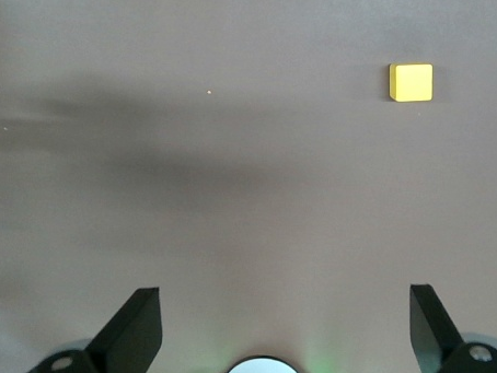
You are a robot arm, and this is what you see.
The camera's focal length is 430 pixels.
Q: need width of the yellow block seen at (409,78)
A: 5.6 cm or so.
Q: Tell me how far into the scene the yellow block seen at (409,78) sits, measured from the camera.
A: Maybe 57.7 cm.
